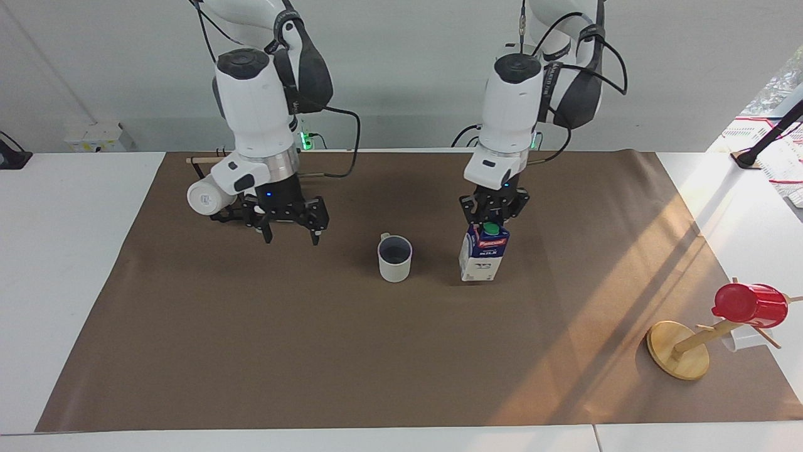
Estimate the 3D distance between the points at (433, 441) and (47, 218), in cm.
117.5
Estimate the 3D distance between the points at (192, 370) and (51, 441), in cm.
27.2
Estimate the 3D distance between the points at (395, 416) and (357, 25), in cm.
141.0
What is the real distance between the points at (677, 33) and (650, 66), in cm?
15.4
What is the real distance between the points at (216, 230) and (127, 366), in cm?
37.5
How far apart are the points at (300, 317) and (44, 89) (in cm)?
172.3
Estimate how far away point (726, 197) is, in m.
1.173
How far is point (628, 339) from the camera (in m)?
0.899
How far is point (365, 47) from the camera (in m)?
1.603
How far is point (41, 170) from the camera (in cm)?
116.7
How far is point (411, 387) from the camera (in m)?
0.828
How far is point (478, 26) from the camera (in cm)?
155.0
